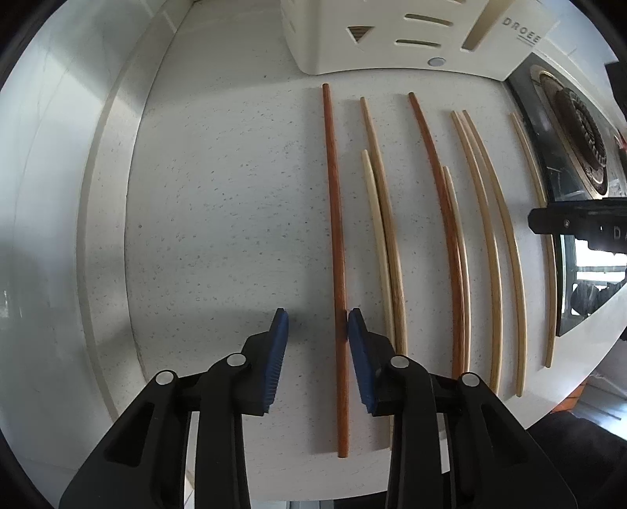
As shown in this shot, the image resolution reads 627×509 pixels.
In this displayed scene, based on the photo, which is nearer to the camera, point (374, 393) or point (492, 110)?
point (374, 393)

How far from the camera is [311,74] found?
0.427 ft

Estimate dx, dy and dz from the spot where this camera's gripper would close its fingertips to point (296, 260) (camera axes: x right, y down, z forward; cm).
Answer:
(-0.9, -3.5, 0.2)

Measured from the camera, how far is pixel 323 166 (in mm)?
134

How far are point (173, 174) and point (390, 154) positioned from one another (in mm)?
142

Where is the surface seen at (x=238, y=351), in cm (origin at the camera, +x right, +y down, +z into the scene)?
(-4.5, 5.4, 13.0)

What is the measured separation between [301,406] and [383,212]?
0.421ft

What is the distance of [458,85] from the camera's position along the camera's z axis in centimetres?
13.7

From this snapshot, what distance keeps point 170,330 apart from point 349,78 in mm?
213

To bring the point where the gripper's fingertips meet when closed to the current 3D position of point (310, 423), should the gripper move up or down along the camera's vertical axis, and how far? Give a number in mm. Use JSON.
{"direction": "down", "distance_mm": 71}

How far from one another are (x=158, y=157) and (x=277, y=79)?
0.102m

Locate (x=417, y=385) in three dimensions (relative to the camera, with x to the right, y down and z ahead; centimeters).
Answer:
(3.2, 4.0, 6.3)

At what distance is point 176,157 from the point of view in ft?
0.437

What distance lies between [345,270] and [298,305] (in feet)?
0.107

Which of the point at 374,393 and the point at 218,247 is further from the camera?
the point at 218,247

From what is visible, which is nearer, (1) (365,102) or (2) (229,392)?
(2) (229,392)

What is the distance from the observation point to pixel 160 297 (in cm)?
13.0

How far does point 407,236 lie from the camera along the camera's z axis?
0.134 metres

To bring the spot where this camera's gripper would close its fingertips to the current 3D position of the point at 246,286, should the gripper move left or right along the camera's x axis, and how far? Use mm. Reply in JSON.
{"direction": "left", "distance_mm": 38}

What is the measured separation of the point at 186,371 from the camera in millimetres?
129

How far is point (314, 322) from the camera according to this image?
132mm

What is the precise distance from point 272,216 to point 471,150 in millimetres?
149

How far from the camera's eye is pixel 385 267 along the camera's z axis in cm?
13.2

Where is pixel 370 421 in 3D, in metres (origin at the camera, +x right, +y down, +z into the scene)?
(0.037, 0.108, 0.130)

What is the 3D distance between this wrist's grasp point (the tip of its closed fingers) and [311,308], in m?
0.008
